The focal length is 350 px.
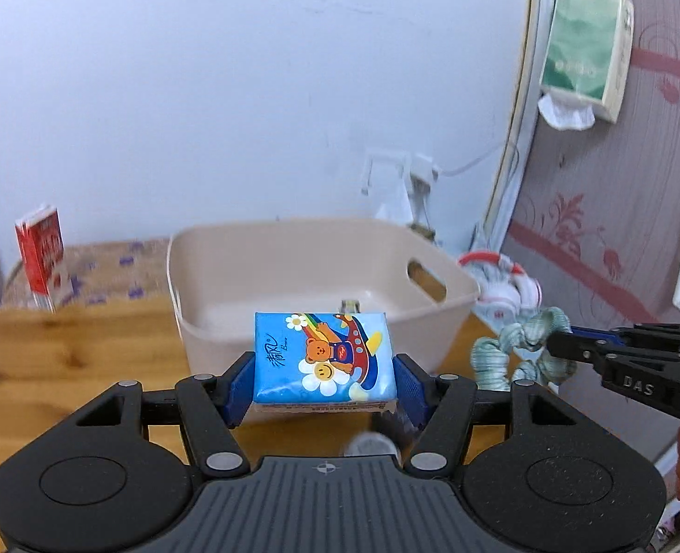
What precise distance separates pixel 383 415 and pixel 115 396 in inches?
9.80

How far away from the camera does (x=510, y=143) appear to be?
29.95 inches

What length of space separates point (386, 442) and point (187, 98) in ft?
1.855

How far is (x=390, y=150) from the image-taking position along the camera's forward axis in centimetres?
67.2

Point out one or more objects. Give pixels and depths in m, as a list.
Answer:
- tissue pack [324, 357]: 0.135 m

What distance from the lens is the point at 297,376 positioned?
0.129 meters

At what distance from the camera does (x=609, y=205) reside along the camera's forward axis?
55.8 cm

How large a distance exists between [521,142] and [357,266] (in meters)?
0.599

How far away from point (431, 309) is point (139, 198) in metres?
0.524

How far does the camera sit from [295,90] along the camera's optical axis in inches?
21.39

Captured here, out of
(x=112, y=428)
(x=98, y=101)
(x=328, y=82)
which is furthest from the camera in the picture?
(x=328, y=82)

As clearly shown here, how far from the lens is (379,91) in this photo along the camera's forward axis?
0.596 metres

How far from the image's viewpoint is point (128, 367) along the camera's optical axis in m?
0.309

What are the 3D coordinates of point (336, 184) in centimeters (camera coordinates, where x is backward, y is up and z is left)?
(-66.8, 18.2, 0.6)

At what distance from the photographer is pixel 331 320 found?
0.146 m

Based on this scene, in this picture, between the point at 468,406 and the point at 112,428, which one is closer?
the point at 112,428

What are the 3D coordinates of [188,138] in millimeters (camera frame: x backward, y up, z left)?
(-515, 235, 256)
